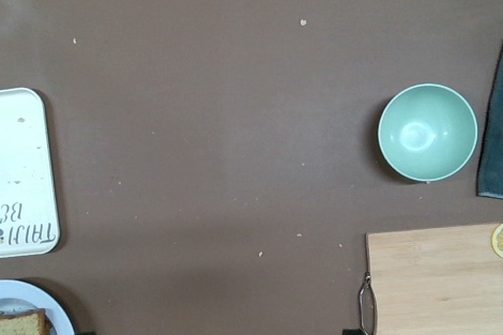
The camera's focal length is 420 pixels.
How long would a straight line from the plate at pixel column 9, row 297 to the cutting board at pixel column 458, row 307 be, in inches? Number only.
27.2

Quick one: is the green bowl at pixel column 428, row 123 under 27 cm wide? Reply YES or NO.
YES

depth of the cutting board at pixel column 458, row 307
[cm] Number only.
61.2

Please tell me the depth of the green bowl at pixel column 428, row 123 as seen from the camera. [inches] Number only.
23.7

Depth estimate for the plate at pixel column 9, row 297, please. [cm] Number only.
64.7

